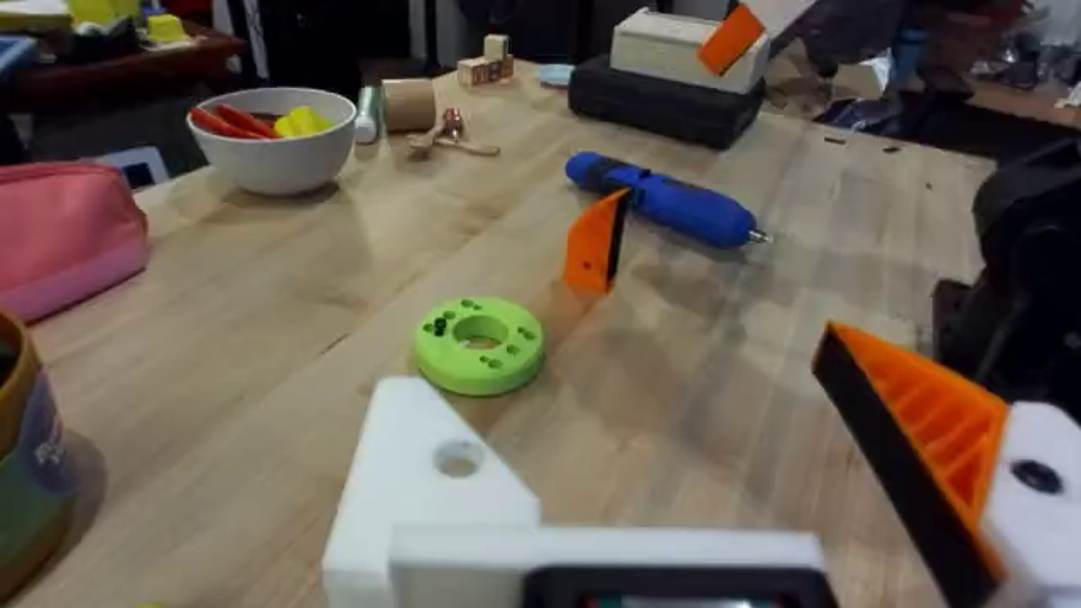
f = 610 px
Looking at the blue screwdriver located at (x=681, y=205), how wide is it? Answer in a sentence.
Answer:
Edge to edge, the blue screwdriver located at (x=681, y=205) spans 4.2 cm.
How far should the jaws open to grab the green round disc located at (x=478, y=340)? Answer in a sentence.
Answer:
The true width of the green round disc located at (x=478, y=340) is 8.4 cm.
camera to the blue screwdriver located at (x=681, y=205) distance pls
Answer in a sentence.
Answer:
Seen from the camera, the blue screwdriver located at (x=681, y=205) lies at a depth of 56.9 cm.
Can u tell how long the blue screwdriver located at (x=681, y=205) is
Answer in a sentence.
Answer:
The physical length of the blue screwdriver located at (x=681, y=205) comes to roughly 21.9 cm.
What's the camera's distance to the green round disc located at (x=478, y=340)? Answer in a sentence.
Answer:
The photo places the green round disc located at (x=478, y=340) at a depth of 44.1 cm.
